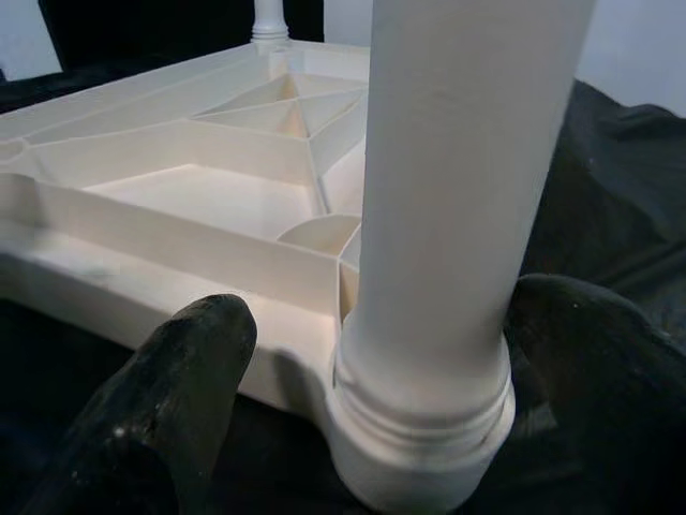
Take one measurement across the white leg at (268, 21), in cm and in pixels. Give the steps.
Real size ≈ 3.4 cm
Opposite edges: (255, 21), (284, 21)
Apparent size = 284 − 255 = 29 px
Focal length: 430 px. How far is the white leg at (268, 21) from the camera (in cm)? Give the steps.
Distance = focal length × real size ÷ apparent size = 430 × 3.4 ÷ 29 = 50.4 cm
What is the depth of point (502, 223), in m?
0.075
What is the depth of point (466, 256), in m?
0.077
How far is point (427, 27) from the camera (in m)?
0.061
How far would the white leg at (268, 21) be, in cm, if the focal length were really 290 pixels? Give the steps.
Distance = focal length × real size ÷ apparent size = 290 × 3.4 ÷ 29 = 34.0 cm
